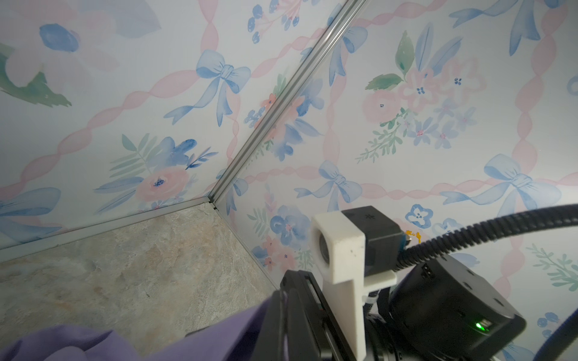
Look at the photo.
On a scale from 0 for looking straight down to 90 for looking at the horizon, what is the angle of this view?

72 degrees.

